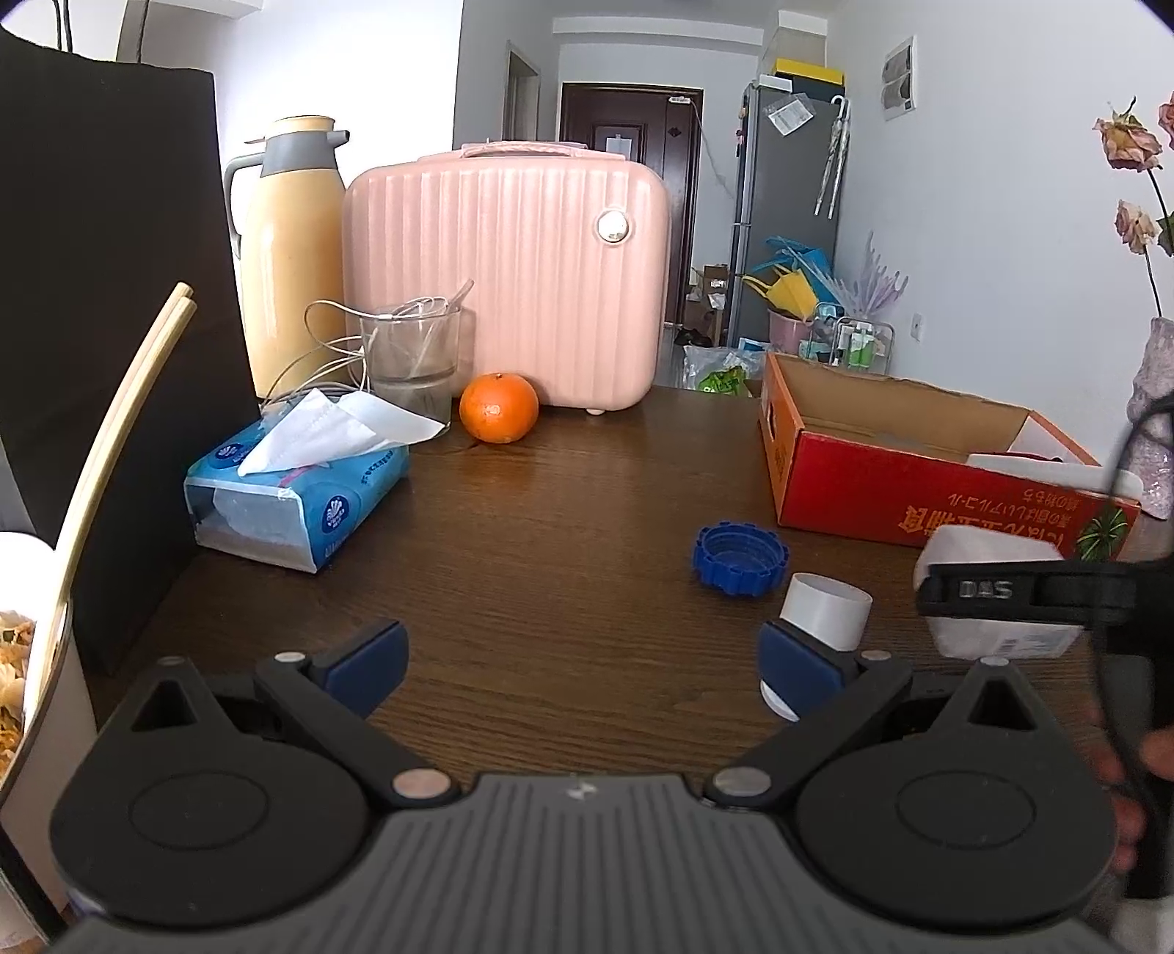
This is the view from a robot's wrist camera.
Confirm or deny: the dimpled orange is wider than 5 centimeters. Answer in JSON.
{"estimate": true}
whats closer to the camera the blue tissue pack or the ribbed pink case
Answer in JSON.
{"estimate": "blue tissue pack"}
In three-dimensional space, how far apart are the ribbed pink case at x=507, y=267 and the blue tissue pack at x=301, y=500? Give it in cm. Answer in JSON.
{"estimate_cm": 27.4}
